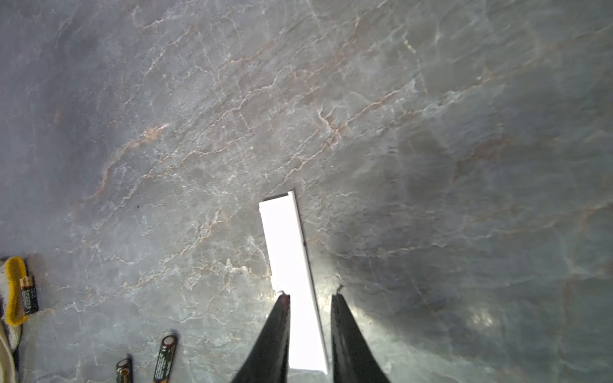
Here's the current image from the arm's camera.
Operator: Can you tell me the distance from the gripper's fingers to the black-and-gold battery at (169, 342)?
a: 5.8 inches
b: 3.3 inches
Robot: a
